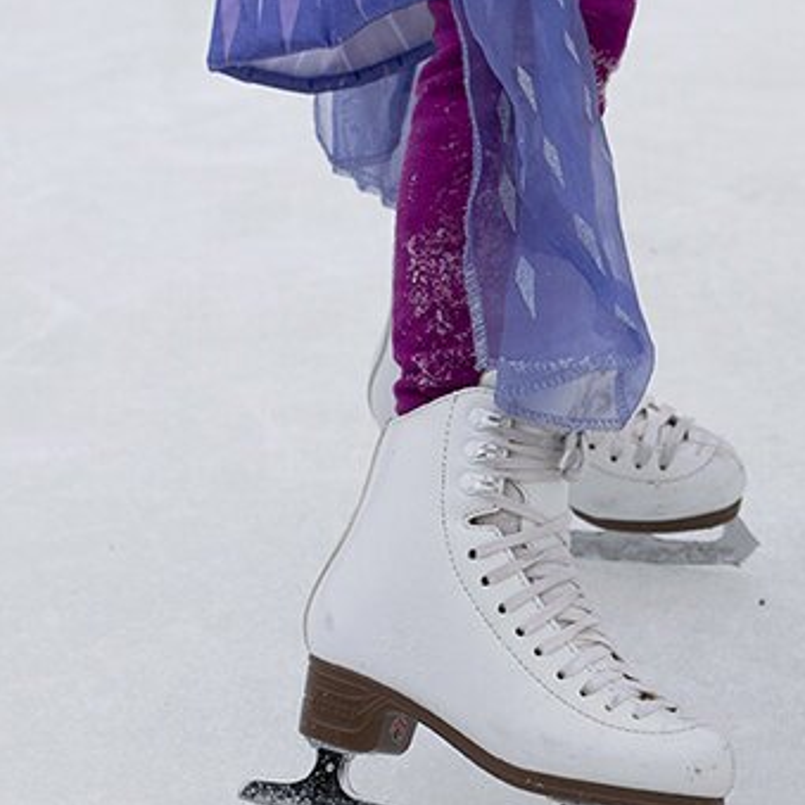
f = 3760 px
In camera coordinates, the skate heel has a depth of 1.89 metres.
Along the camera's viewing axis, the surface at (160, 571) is 2.15 metres out.
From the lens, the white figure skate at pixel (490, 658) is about 1.87 metres away.
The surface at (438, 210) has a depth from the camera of 1.87 metres.
